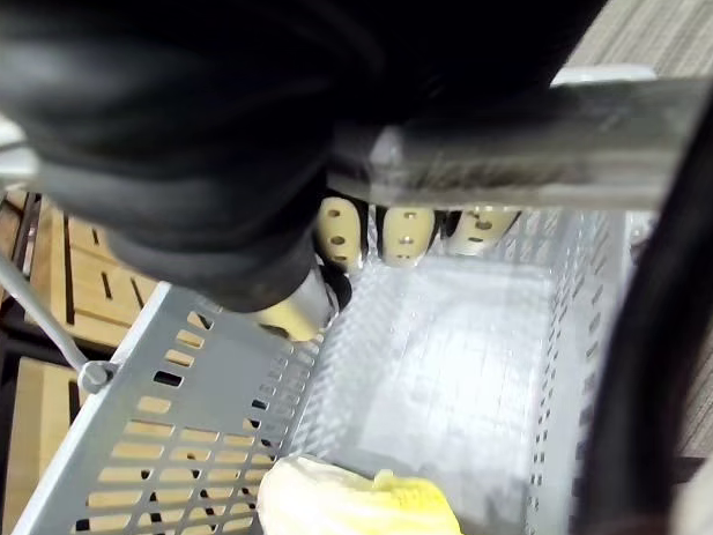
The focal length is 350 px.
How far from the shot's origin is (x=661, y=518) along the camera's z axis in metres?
0.10

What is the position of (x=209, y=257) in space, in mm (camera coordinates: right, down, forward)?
(-28, -2, 65)

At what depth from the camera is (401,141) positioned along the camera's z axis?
64 millimetres

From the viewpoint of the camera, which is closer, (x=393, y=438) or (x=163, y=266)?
(x=163, y=266)

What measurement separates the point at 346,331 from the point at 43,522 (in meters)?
0.26

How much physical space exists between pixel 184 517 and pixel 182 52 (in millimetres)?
279

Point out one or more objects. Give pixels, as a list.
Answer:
- cabbage [354, 502]

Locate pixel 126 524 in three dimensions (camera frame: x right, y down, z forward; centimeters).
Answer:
(-13.0, 14.5, 18.6)

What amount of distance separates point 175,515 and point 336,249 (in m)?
0.23

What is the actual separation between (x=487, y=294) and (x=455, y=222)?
25.4 centimetres

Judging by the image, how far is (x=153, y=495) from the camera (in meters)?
0.20

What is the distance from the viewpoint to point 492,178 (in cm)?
6.2

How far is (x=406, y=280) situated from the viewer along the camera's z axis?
0.37m

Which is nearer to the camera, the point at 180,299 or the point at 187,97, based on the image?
the point at 187,97

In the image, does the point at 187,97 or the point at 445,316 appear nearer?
the point at 187,97

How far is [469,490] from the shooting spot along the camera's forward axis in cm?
26.9

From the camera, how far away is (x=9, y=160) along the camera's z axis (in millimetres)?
63

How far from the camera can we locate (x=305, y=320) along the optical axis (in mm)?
101
